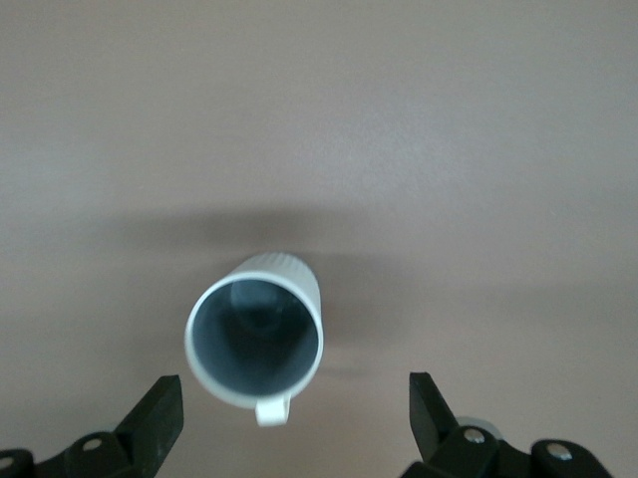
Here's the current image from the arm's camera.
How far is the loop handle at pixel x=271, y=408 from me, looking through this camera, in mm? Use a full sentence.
The depth of the loop handle at pixel x=271, y=408 is 242 mm.
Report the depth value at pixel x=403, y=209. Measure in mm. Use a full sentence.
Pixel x=403, y=209 has a depth from the camera of 317 mm.
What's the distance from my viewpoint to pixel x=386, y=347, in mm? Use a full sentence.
The camera is separated from pixel x=386, y=347 by 334 mm.
